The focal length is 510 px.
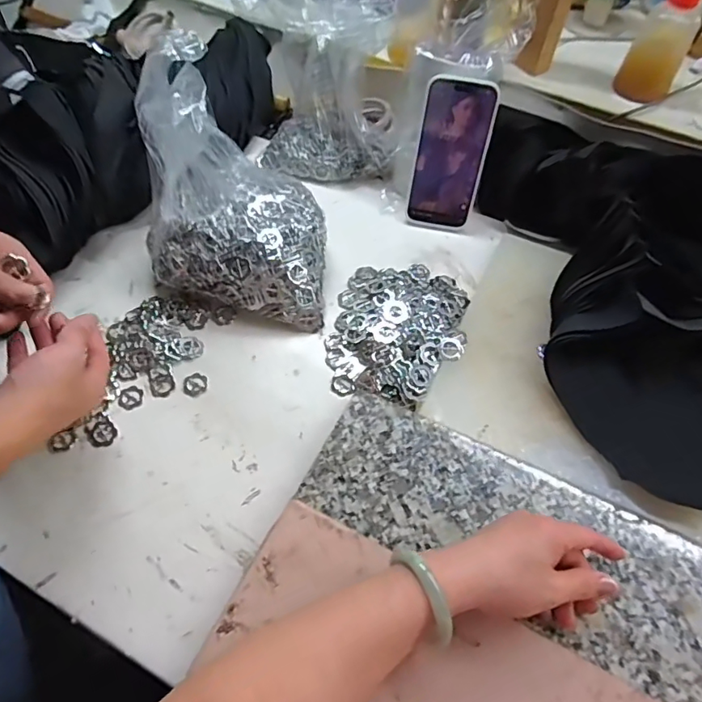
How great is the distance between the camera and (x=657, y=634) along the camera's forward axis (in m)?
0.391

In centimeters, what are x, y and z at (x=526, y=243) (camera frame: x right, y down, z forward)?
(21.3, -13.1, 63.2)

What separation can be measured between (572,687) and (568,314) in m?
0.324

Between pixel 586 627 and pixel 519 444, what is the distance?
6.29 inches

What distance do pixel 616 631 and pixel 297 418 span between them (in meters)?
0.318

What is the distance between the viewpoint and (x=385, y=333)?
1.808ft

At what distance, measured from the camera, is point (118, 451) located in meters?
0.483

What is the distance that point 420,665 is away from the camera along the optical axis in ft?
1.208

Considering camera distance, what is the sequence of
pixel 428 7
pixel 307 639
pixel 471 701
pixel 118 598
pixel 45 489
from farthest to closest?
pixel 428 7 > pixel 45 489 > pixel 118 598 > pixel 471 701 > pixel 307 639

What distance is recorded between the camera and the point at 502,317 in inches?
22.15

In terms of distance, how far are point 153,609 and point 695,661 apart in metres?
0.418

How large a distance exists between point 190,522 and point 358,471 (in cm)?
15.5

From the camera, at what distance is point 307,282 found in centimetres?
55.8

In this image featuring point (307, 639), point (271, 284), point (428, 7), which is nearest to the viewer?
point (307, 639)

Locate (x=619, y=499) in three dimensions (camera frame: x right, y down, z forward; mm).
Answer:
(236, 130, 453)

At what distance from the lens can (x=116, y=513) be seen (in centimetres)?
45.2

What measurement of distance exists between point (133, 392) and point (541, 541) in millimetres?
399

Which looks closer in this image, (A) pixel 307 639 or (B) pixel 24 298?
(A) pixel 307 639

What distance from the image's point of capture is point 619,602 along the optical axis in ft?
1.320

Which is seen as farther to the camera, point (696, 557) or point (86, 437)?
point (86, 437)

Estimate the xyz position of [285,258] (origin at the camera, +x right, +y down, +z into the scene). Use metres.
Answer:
(-0.069, -0.098, 0.547)

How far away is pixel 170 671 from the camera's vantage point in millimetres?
382
